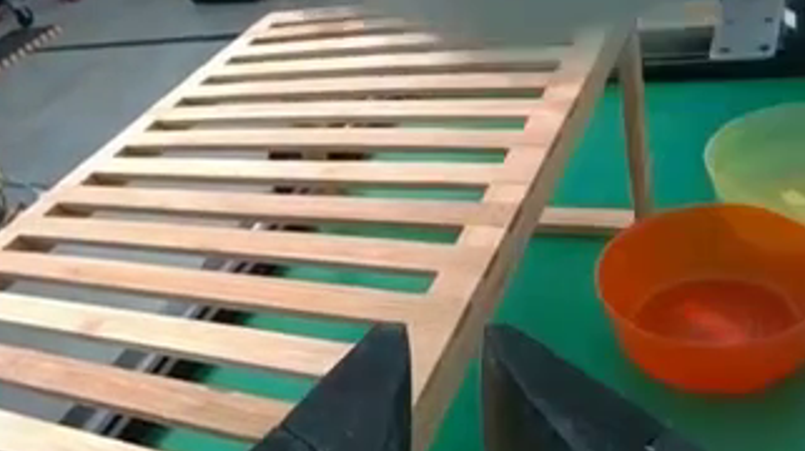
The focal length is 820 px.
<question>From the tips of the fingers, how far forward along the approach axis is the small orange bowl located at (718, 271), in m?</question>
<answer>0.34 metres</answer>
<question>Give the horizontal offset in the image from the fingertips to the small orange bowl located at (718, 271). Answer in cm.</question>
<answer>Right 19 centimetres</answer>
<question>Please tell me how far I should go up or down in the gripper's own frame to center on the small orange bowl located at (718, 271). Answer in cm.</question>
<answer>Down 14 centimetres</answer>
